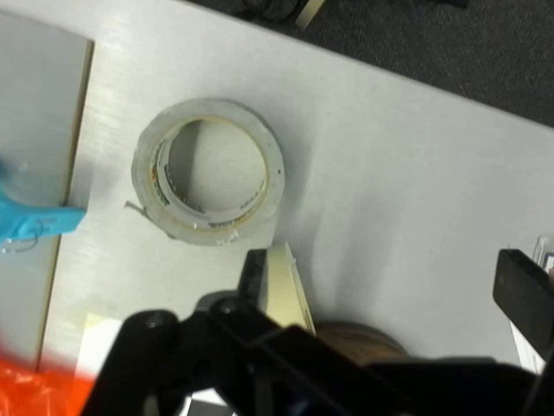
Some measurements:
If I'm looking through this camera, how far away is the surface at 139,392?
Approximately 86mm

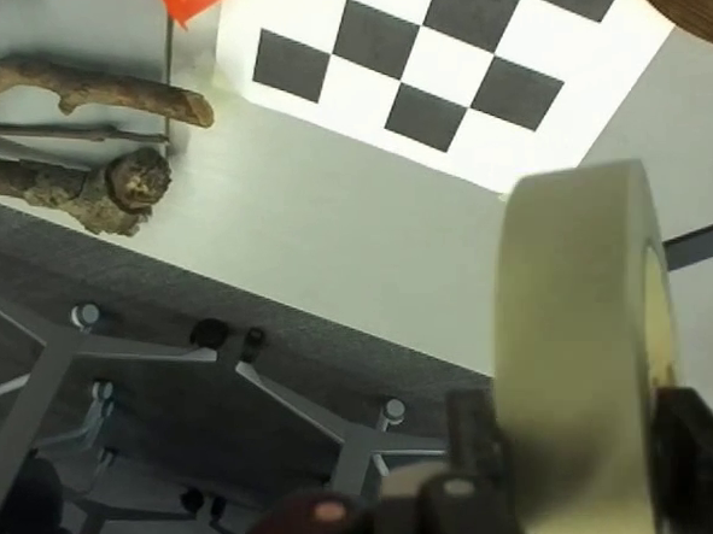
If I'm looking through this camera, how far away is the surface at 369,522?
Approximately 122mm

